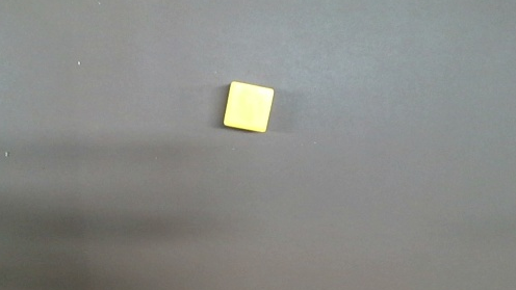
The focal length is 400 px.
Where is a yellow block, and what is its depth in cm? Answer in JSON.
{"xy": [249, 100], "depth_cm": 46.0}
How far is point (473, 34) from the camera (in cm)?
47.7
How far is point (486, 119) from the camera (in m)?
0.50
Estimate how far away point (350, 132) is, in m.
0.51
